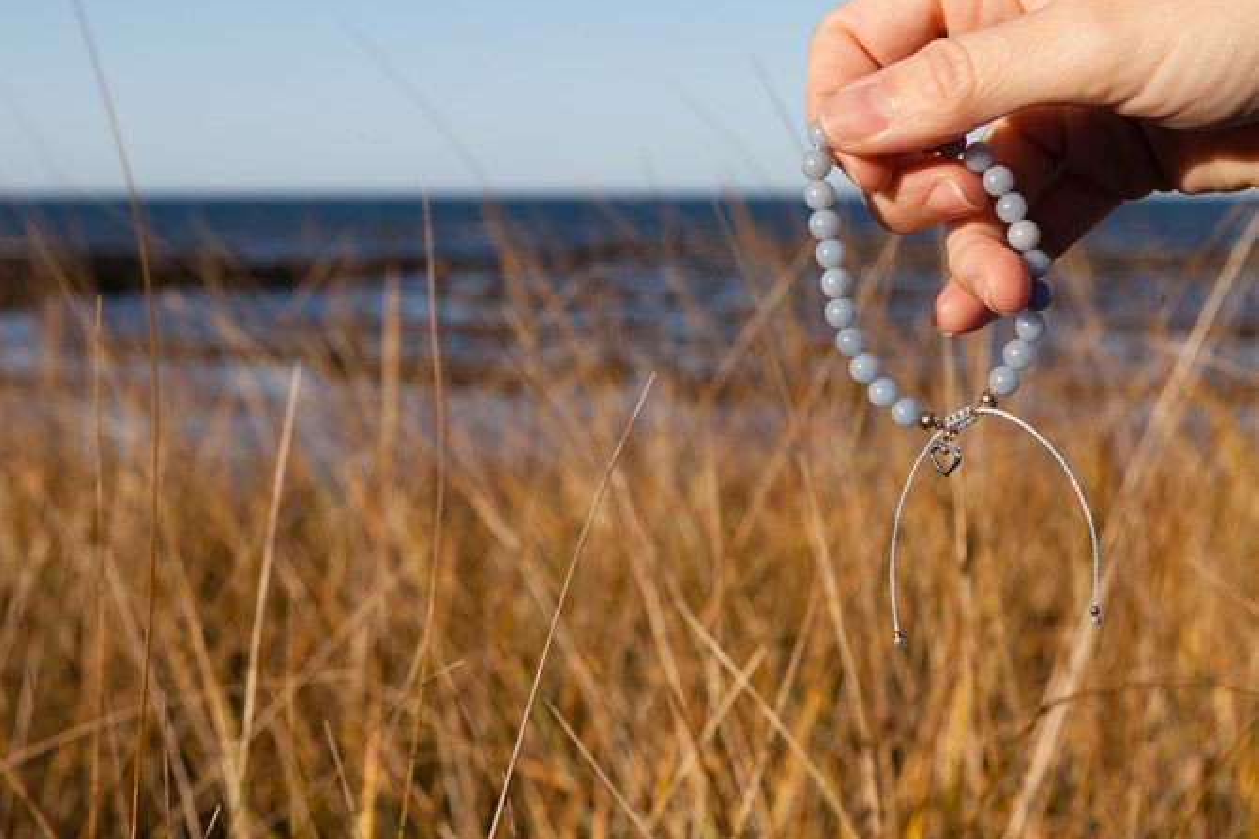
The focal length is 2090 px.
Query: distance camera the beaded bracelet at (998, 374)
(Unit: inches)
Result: 19.9 in
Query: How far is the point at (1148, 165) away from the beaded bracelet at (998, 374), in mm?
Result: 112 mm
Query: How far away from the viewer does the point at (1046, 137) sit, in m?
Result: 0.578 m
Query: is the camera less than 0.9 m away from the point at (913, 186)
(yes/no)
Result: yes
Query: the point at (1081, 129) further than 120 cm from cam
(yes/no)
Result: no
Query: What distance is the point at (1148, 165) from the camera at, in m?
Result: 0.579 m
